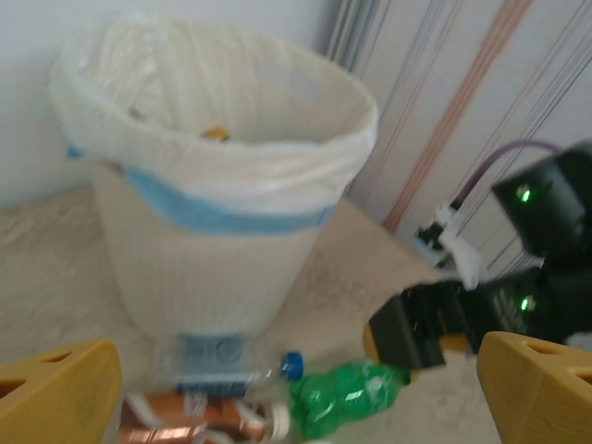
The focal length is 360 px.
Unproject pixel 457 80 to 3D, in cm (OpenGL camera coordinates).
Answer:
(26.6, 22.4, -57.6)

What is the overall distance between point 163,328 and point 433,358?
0.279 metres

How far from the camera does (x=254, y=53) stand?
424 millimetres

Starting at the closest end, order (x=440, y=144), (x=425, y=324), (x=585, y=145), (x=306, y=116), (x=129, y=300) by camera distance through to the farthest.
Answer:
(x=585, y=145) < (x=425, y=324) < (x=129, y=300) < (x=306, y=116) < (x=440, y=144)

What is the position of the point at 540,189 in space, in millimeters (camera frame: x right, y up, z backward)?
(165, 20, -238)

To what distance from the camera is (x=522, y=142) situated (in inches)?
21.09

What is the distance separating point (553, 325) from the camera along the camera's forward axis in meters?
0.251

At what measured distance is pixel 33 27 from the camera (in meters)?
0.424

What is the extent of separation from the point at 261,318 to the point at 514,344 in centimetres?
35.8

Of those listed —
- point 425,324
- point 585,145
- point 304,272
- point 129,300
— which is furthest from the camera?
point 304,272

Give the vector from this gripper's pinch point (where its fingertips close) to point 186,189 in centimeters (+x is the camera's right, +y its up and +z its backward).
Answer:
(-7.0, 5.4, -14.1)

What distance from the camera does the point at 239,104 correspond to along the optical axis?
0.464 meters

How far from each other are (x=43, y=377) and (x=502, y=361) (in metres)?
0.098

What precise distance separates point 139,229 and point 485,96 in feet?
1.764

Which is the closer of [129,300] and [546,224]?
[546,224]

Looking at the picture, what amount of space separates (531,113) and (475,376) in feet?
1.263

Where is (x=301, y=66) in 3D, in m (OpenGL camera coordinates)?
(0.010, 0.178, -0.416)

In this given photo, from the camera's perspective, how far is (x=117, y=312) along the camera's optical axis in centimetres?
44.2

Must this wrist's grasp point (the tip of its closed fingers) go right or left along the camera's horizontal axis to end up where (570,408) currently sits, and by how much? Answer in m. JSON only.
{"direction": "right", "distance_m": 0.047}

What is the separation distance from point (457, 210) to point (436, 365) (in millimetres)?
135

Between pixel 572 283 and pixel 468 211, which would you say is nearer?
pixel 572 283

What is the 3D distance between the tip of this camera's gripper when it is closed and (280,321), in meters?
0.410

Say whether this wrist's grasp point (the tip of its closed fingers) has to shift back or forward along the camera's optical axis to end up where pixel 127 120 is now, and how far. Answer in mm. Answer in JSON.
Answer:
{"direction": "forward", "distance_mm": 126}

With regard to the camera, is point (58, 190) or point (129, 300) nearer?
point (129, 300)

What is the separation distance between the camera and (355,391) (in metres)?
0.381

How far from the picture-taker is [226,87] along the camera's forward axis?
44.8cm

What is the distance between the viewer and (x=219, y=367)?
36.9cm
